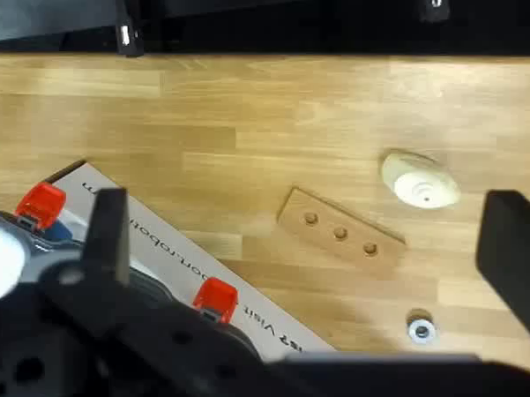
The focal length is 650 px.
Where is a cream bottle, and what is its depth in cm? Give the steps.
Position in the image: (420, 179)
Edges: (379, 168), (460, 195)
Span in pixels = sqrt((460 - 379)^2 + (195 - 168)^2) = 85 px
True span ≈ 7.0 cm
Distance = focal length * true span / span in pixels = 650 * 7.0 / 85 = 53.5 cm
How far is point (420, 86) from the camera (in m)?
0.584
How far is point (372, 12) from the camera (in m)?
1.262
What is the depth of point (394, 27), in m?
1.261
